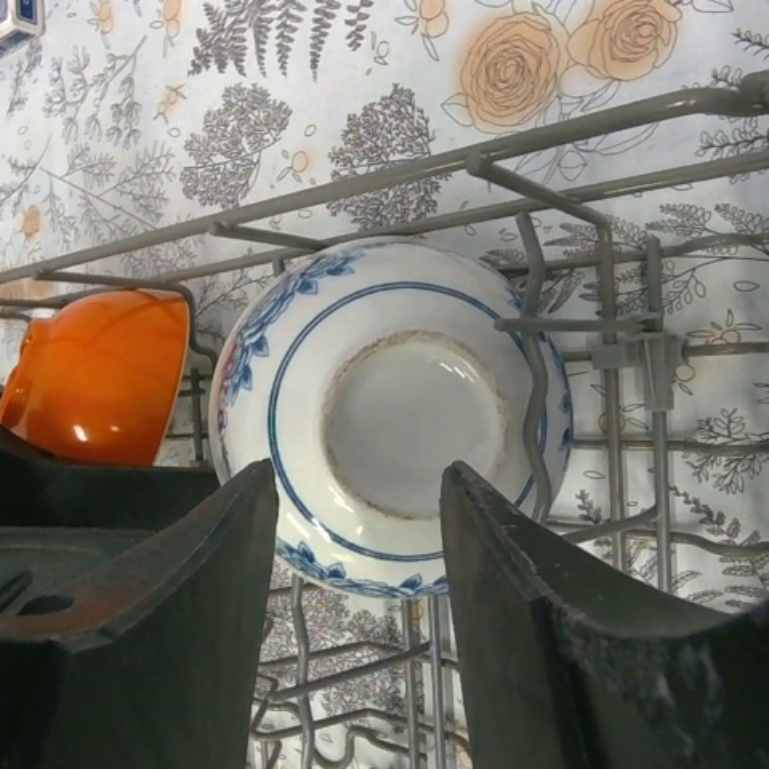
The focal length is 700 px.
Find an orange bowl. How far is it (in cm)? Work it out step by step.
Location: (92, 385)
Edges: (21, 352), (177, 391)
Size in pixels = √((177 − 21)² + (391 − 352)²) = 161 px
Real size ≈ 6.8 cm
Depth = focal length × real size / size in pixels = 700 × 6.8 / 161 = 29.6 cm
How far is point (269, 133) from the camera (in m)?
0.31
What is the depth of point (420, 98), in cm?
26.2
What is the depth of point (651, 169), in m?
0.22
